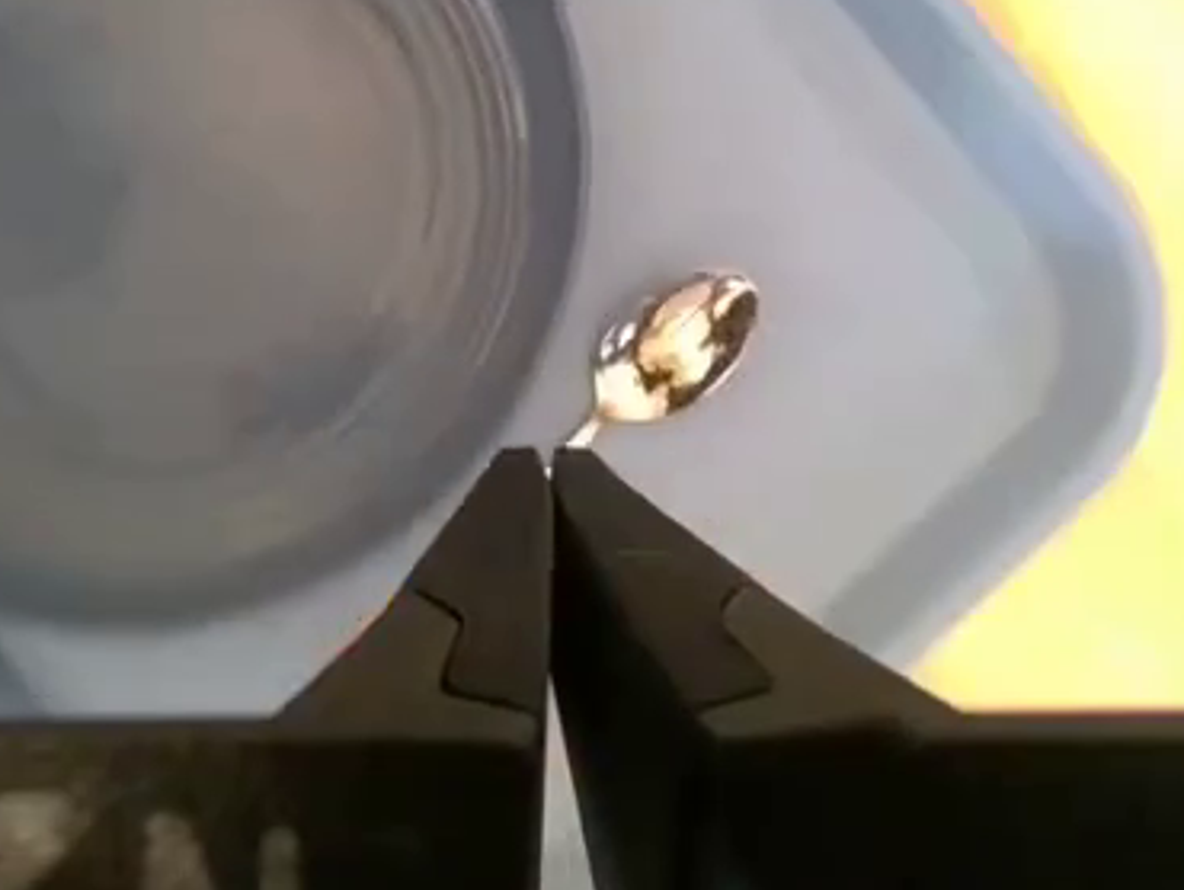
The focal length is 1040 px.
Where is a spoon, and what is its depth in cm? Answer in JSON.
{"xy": [667, 356], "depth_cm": 30.1}
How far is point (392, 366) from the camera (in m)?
0.292
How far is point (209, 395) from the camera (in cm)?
29.2
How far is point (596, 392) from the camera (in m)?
0.303
